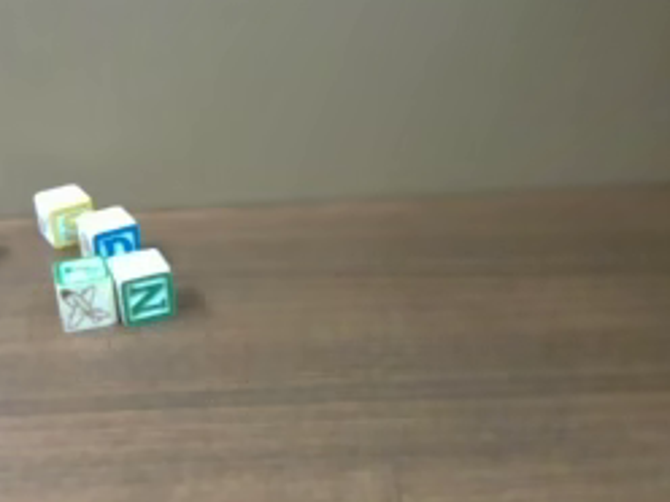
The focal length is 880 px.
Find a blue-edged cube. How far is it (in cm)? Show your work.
Position in the image: (139, 271)
Edges: (135, 253), (152, 318)
Size in pixels = √((152 - 135)² + (318 - 253)²) = 67 px
Actual size ≈ 3.8 cm
Depth = focal length × actual size / size in pixels = 880 × 3.8 / 67 = 49.9 cm
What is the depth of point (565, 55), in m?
0.611
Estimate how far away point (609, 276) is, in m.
0.532
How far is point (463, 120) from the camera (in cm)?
62.5
